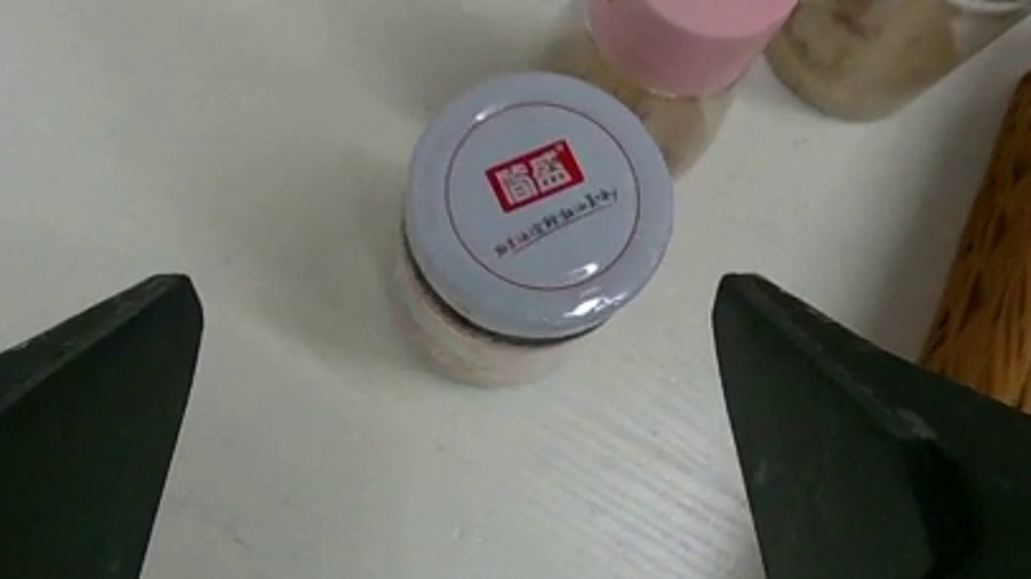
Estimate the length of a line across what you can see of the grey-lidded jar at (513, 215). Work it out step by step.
Actual span ≈ 5.9 cm
Edge pixels: (433, 122), (603, 320)
Apparent span = √((603 - 433)² + (320 - 122)²) = 261 px
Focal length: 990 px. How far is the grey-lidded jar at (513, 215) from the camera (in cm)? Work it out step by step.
Distance from the camera = focal length · actual span / apparent span = 990 · 5.9 / 261 = 22.4 cm
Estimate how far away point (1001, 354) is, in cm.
26.0
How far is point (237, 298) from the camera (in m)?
0.303
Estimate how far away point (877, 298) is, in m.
0.328
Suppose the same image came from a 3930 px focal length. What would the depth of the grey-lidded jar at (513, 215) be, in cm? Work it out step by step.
Distance from the camera = focal length · actual span / apparent span = 3930 · 5.9 / 261 = 88.8 cm
